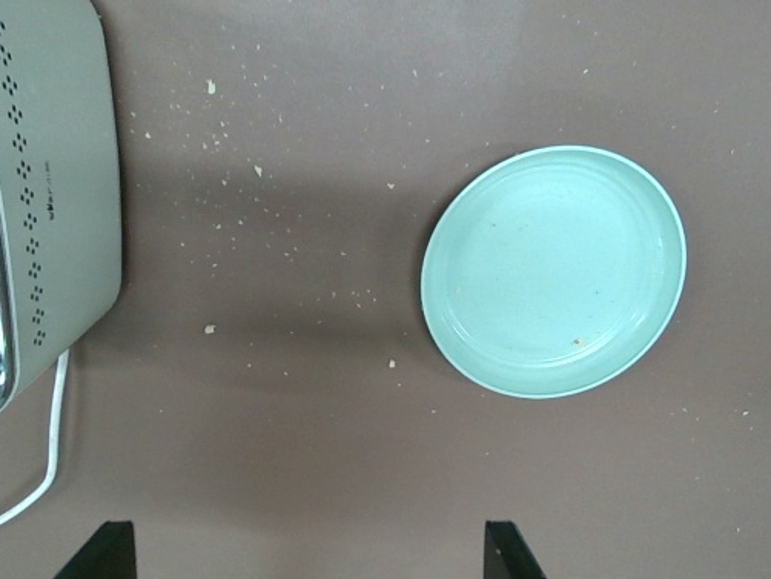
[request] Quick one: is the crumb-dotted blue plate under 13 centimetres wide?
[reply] nope
